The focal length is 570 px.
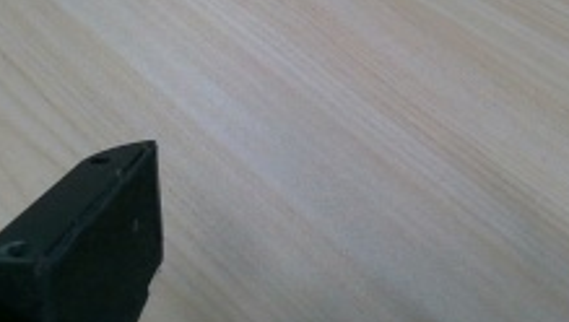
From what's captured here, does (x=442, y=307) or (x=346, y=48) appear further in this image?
(x=346, y=48)

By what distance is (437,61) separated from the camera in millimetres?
170

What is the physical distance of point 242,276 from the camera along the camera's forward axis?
5.37 inches

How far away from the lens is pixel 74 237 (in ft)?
0.235

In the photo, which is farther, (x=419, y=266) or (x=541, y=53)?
(x=541, y=53)

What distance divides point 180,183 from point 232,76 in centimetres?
3.7

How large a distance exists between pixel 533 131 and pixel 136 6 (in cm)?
12.7

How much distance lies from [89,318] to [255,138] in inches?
3.35

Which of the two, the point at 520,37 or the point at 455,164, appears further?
the point at 520,37

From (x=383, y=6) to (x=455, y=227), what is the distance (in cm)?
7.9

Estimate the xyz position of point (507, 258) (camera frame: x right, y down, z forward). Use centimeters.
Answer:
(5.6, 2.4, 13.9)

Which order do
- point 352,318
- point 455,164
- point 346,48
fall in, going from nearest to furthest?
point 352,318
point 455,164
point 346,48

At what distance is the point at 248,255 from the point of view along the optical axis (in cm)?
13.9

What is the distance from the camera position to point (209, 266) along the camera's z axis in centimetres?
13.8

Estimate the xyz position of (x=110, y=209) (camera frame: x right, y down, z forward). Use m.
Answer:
(-0.024, 0.007, 0.080)

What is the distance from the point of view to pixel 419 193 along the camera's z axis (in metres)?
0.148

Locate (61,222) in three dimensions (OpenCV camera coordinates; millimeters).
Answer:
(-28, 8, 74)

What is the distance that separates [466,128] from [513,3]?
0.057 m

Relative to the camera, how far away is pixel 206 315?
5.19 inches

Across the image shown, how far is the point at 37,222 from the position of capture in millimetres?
74

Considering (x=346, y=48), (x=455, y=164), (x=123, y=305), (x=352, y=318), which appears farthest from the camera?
(x=346, y=48)

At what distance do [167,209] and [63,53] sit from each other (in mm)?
61

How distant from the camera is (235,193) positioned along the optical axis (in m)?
0.147
